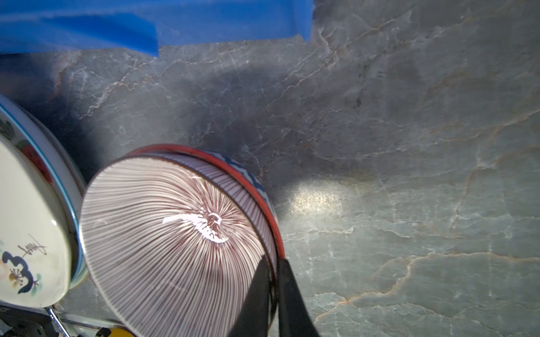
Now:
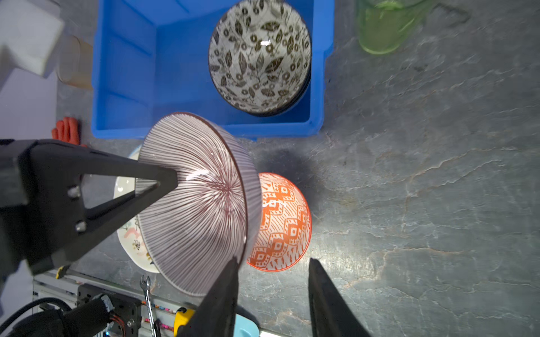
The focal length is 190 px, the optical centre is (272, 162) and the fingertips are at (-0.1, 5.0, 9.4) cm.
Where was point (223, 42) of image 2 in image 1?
out of view
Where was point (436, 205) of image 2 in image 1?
[528, 184]
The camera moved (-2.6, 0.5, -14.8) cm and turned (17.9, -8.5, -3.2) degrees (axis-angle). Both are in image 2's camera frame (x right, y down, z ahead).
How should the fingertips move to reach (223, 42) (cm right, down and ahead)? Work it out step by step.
Match in image 1: out of view, so can't triangulate
Estimated depth ≈ 22.8 cm
Right of the camera ≈ -6.0 cm
Down from the camera ≈ -13.5 cm
From the fingertips = (right, down, depth) - fingertips = (-6.0, -13.5, 22.8) - (-0.1, 5.0, 9.4) = (-5.9, -18.5, 13.4) cm
Would the fingertips close on that exact spot? no
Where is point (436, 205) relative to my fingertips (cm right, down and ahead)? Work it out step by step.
Match in image 1: (528, 184)
Lens distortion: small
Without the rotation = (528, 184) rotated by (-17.9, 8.5, 3.2) degrees = (669, 288)
Shift in x = 669 - 436 = 233 px
Pixels from centre = 669 - 272 = 397 px
Depth = (focal length × move right - pixels from centre × move ahead) / shift = (190 × (-2.6) - 397 × (-14.8)) / 233 = (-494 - (-5875.6)) / 233 = 5381.6 / 233 = 23.1 cm
Right of the camera ≈ 19.9 cm
Down from the camera ≈ 5.0 cm
From the fingertips = (right, down, depth) - fingertips = (19.9, 5.0, 23.1) - (-0.1, 5.0, 9.4) = (20.0, 0.0, 13.7) cm
Would the fingertips close on that exact spot? no
